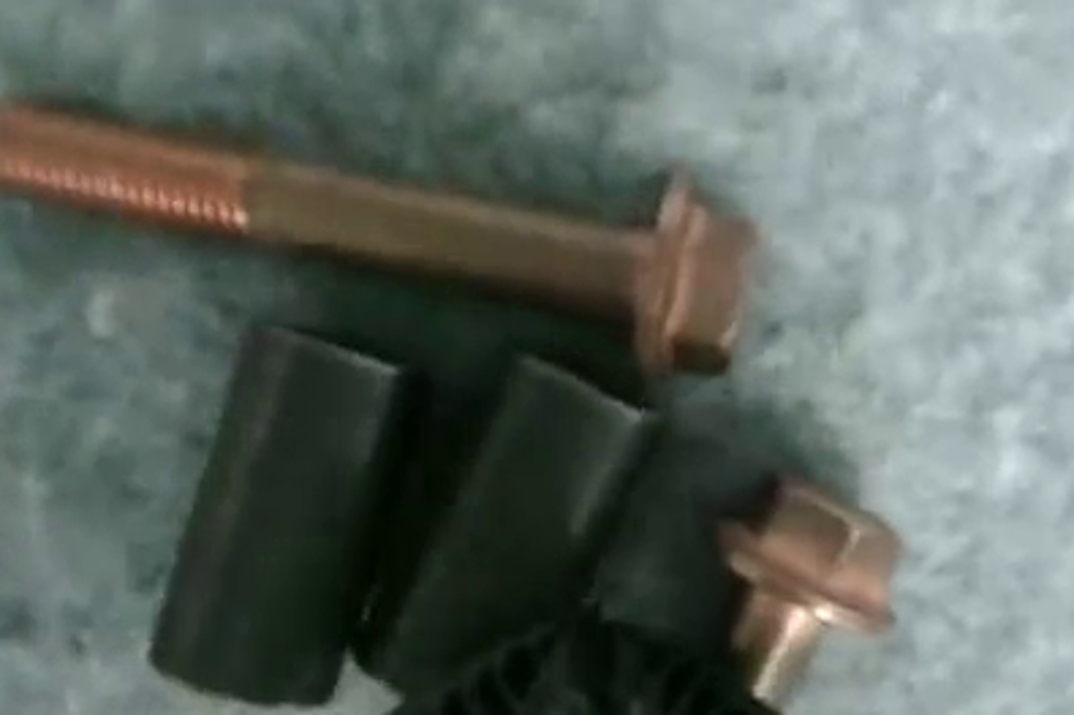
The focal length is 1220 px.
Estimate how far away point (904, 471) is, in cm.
12.4
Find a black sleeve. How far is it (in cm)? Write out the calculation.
Position in the image: (509, 520)
Opposite edges: (443, 500), (586, 589)
Size in the image = sqrt((586 - 443)^2 + (589 - 500)^2) = 168 px
Real size: about 1.6 cm
Distance from the camera = focal length * real size / size in the image = 1220 * 1.6 / 168 = 11.6 cm
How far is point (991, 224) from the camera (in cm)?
12.2
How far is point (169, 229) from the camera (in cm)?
11.5
